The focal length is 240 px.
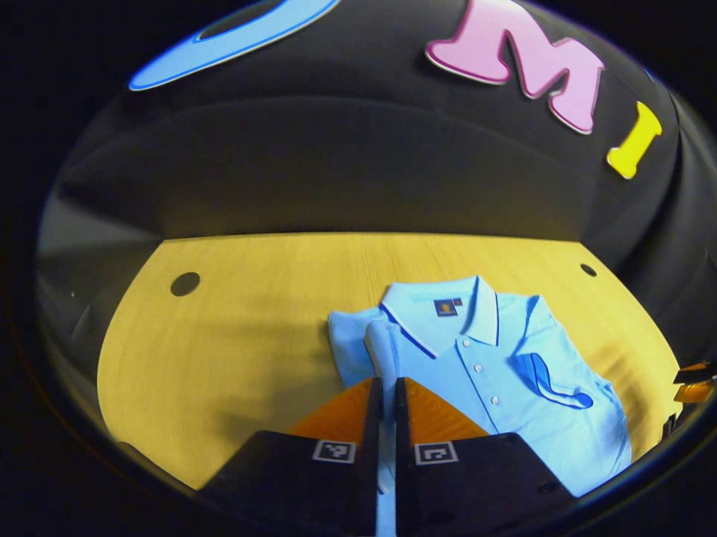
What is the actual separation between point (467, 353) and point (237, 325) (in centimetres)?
27.4

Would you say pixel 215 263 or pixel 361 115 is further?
pixel 215 263

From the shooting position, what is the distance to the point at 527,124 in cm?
22.7

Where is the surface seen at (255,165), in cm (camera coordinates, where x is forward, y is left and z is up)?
(29.7, 15.5, 16.9)

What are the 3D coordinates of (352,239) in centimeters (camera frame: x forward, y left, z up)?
(41.4, 1.0, 5.8)

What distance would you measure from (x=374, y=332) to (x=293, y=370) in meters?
0.113

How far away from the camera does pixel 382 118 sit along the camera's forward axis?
25.5 centimetres

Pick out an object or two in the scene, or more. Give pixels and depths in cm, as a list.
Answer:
- wooden table (237,350): 23.3 cm
- light blue polo shirt (506,365): 21.2 cm

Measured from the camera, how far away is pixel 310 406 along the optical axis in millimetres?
189

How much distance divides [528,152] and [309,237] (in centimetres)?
41.3

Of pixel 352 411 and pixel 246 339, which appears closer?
pixel 352 411

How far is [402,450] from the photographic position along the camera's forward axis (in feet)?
0.206

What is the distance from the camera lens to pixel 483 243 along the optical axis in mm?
430

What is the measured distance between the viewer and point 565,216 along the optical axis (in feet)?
1.301

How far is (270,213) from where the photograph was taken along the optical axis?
373 millimetres

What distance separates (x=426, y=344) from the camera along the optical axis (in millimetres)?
243

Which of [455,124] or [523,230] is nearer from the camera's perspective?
[455,124]
